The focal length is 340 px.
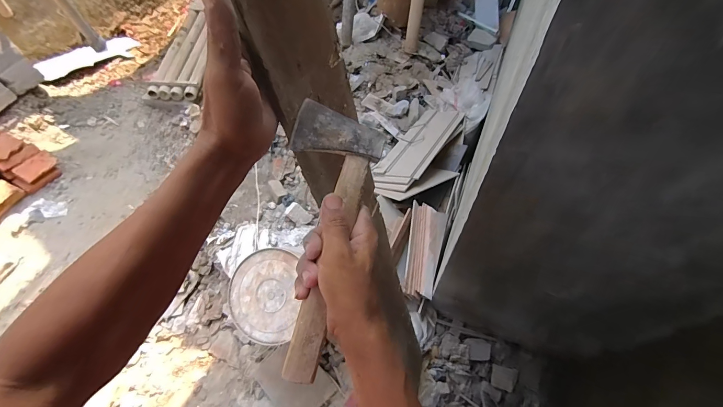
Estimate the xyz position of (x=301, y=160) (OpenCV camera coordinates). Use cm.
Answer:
(-6.8, -4.8, 38.0)

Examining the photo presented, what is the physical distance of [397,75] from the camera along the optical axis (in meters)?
2.286

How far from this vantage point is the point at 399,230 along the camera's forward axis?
4.687 ft

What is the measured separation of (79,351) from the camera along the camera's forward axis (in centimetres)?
25.2

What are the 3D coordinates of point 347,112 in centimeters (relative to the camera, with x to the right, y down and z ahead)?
(-2.1, -12.9, 47.9)

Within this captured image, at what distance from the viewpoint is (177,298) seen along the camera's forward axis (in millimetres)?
1630

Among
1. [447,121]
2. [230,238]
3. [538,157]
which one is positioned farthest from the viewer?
[447,121]

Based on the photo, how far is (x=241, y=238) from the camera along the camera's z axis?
1.553m

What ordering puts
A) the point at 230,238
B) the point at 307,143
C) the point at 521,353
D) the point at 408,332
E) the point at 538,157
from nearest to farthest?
the point at 307,143 → the point at 538,157 → the point at 408,332 → the point at 521,353 → the point at 230,238

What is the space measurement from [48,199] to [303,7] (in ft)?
8.556

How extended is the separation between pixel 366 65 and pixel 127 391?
2223mm

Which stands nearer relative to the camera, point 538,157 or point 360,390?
point 360,390

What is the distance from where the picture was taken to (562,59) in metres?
0.430

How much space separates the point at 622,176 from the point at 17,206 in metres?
2.954

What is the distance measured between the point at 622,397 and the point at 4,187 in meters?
3.198

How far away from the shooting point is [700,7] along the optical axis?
33.9cm

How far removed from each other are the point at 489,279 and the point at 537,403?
782 mm

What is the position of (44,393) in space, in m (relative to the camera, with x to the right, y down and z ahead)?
(-0.225, 0.135, 0.238)

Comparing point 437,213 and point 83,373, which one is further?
point 437,213

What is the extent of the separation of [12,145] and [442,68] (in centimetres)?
282.9

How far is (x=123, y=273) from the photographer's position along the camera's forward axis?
0.261 meters

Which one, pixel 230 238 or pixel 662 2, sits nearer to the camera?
pixel 662 2

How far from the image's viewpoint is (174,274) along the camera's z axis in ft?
0.980
